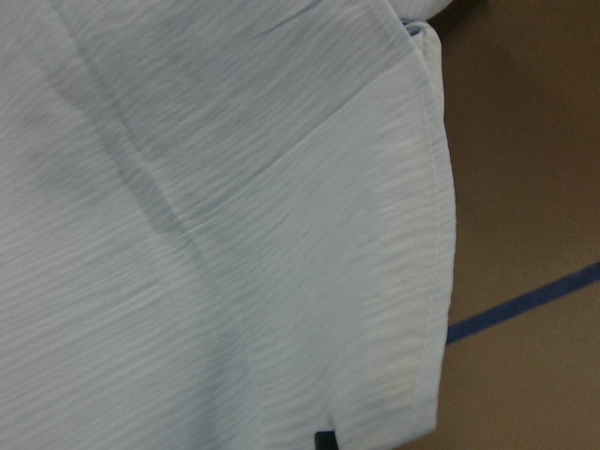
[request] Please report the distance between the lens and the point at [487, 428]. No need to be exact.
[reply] Its depth is about 25 centimeters.
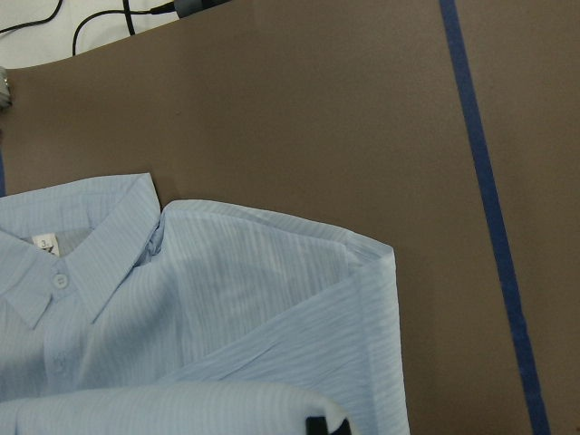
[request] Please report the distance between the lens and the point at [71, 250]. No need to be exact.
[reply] Its depth is about 35 centimeters.
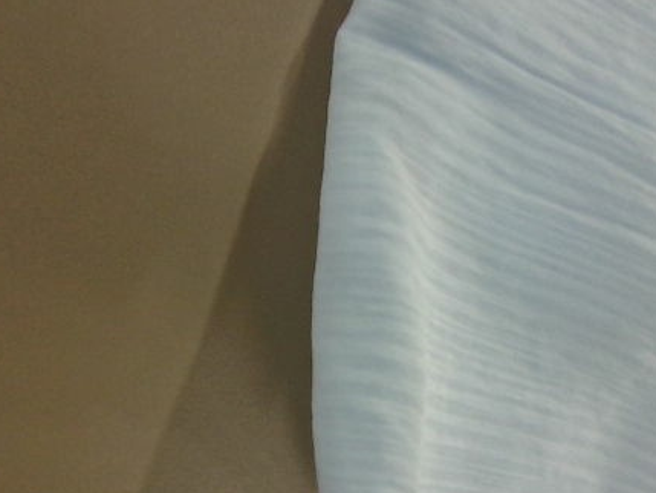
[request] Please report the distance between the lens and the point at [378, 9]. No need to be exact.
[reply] Its depth is about 18 centimeters.
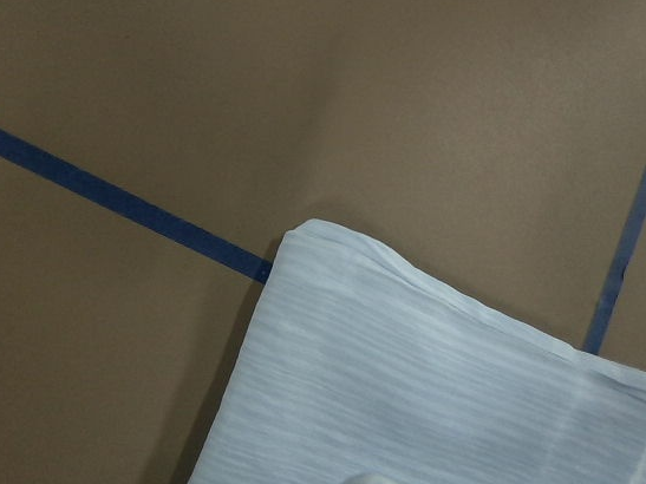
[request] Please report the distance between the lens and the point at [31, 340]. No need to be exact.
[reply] Its depth is about 22 centimeters.
